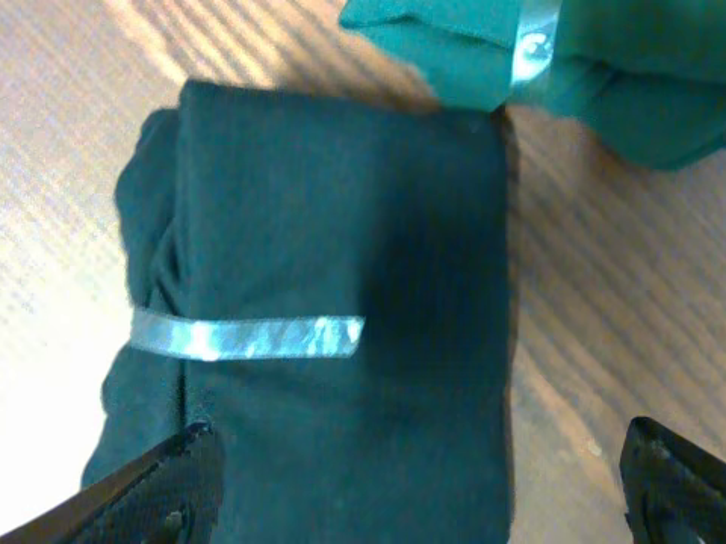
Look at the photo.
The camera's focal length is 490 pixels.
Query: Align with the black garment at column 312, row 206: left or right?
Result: Left.
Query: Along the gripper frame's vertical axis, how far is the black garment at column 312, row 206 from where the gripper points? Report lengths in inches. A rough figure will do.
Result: Up by 1 in.
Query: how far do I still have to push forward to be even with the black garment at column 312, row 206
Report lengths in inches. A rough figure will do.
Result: 3 in.
